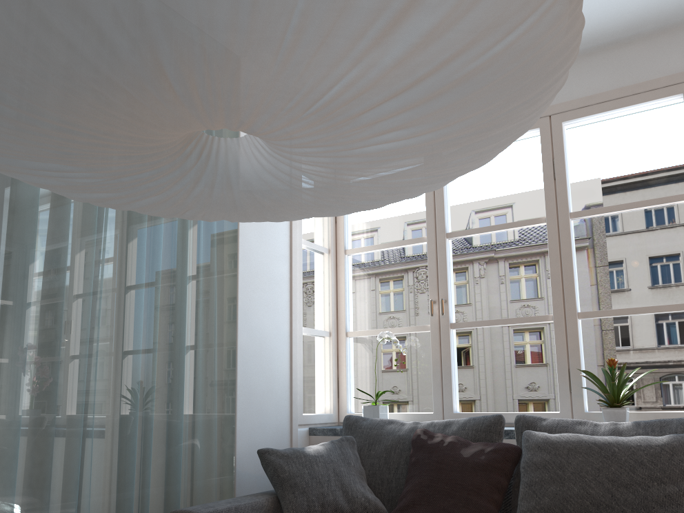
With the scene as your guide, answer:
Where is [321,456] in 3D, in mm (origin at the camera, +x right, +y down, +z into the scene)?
(-91, 893, 2662)

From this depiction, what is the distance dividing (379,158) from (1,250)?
4.78 feet

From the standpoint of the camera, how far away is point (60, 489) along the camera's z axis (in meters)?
2.10

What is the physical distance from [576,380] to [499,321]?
50 cm

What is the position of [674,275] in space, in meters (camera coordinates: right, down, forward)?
(28.41, 1.64, 52.22)

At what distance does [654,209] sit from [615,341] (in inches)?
475

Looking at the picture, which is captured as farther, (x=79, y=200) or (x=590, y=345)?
(x=590, y=345)

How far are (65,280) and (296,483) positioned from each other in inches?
48.3

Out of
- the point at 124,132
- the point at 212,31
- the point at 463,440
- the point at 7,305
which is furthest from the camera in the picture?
the point at 463,440

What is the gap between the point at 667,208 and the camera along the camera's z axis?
53259 millimetres

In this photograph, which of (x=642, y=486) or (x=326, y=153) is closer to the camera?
(x=326, y=153)

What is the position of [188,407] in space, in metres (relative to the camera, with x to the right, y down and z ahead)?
(-0.68, 0.67, 2.67)

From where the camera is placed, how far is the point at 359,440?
2.88 meters

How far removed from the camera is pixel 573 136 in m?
27.6

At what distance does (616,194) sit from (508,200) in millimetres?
9777

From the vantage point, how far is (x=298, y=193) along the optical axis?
151 centimetres

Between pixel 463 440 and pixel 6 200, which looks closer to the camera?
pixel 6 200

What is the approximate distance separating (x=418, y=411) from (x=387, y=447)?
61.8 metres

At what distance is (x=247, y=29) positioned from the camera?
0.89 metres

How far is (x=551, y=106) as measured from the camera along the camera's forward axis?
11.1 ft

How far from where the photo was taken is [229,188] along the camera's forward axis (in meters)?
1.49

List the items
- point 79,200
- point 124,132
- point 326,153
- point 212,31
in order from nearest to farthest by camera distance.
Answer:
point 212,31
point 124,132
point 326,153
point 79,200

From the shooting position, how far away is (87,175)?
137cm
